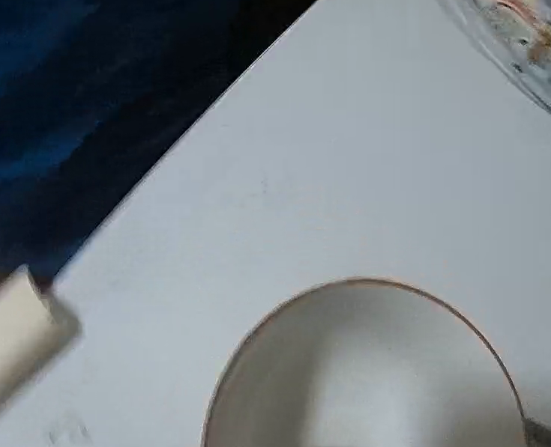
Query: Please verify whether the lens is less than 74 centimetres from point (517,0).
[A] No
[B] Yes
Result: B
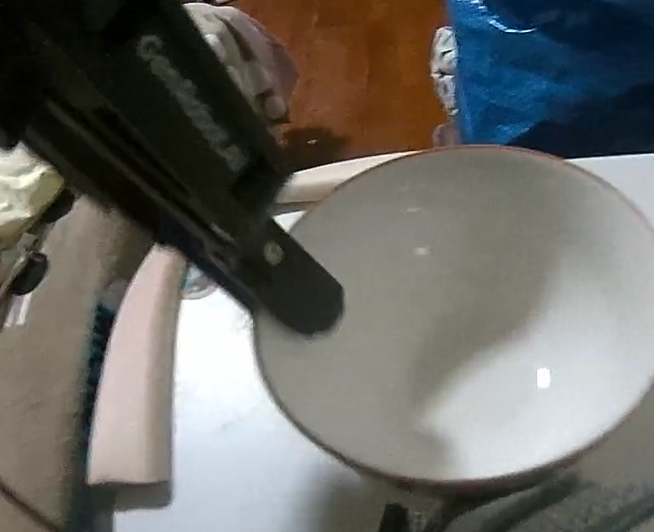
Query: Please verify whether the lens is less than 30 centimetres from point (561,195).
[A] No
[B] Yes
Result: B
